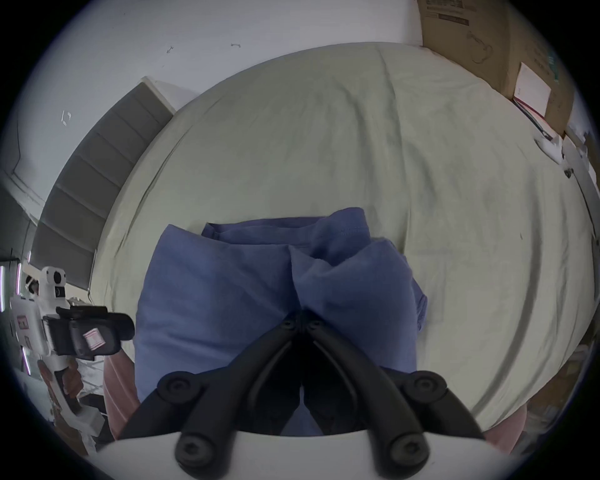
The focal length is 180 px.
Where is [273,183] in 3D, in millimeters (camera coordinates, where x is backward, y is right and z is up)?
(-167, -25, 55)

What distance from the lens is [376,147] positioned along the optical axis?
146 millimetres

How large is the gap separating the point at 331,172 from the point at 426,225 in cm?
9.2

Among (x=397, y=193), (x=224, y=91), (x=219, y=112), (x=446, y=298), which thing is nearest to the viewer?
(x=446, y=298)

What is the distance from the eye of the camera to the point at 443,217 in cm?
10.5

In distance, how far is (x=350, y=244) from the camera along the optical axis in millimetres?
116

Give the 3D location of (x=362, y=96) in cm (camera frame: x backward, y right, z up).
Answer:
(-19.0, 8.9, 20.6)

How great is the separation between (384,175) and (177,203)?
26.9cm

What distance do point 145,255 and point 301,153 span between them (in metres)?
0.271

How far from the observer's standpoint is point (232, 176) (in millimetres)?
195

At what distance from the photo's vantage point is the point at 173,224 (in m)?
0.203

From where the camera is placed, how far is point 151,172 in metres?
0.345

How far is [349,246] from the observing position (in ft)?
0.382

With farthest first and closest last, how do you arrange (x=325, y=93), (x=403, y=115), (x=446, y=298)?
(x=325, y=93) > (x=403, y=115) > (x=446, y=298)

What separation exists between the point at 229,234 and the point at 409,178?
0.548 feet

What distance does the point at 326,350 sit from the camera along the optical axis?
6.8 cm

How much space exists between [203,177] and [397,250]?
0.250 meters

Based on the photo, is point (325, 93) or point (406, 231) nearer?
point (406, 231)

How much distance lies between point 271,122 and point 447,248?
0.261m

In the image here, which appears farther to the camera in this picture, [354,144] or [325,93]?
[325,93]

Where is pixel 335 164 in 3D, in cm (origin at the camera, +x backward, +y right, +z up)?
(-15.3, 3.3, 7.0)

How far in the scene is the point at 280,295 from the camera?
0.123m

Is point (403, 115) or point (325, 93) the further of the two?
point (325, 93)
